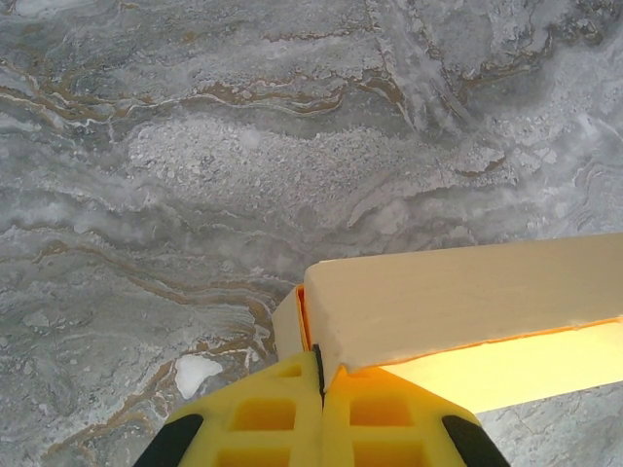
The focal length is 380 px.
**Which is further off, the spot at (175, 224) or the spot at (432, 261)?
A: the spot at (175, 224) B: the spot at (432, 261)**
A

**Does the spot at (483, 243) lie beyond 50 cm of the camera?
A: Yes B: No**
B

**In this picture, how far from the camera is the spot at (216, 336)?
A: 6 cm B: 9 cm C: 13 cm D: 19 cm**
D

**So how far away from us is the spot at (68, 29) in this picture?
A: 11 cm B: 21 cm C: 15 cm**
B

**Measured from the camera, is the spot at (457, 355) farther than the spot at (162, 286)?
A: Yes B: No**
B

